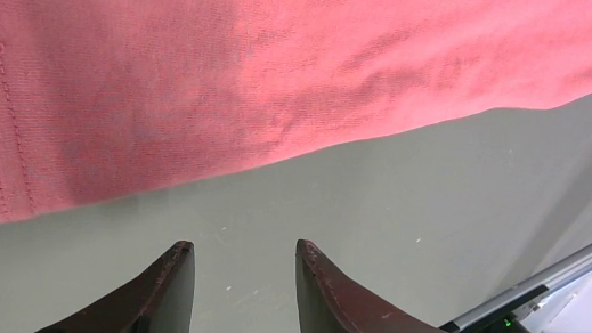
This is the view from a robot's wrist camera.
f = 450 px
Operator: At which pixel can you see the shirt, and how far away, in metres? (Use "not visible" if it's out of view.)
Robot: (212, 34), 0.124 meters
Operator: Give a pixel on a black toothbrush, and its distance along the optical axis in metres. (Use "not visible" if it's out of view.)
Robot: not visible
